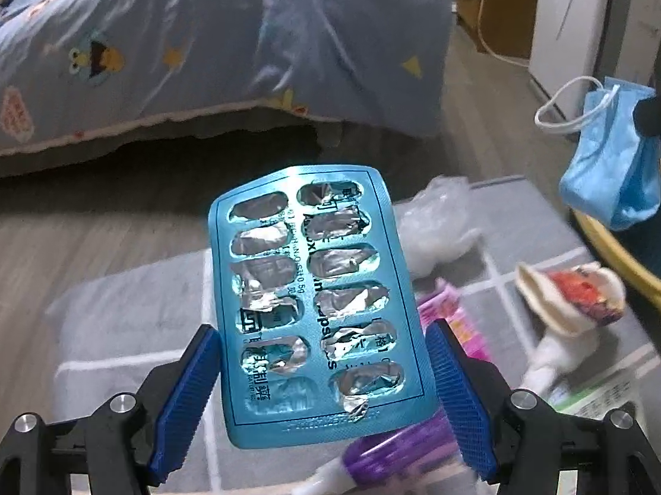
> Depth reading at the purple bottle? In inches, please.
The purple bottle lies at roughly 7.2 in from the camera.
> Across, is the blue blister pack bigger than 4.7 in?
no
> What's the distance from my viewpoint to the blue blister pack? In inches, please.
The blue blister pack sits 4.2 in from the camera.
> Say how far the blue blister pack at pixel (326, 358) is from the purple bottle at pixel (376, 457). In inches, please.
distance from the blue blister pack at pixel (326, 358) to the purple bottle at pixel (376, 457) is roughly 4.8 in
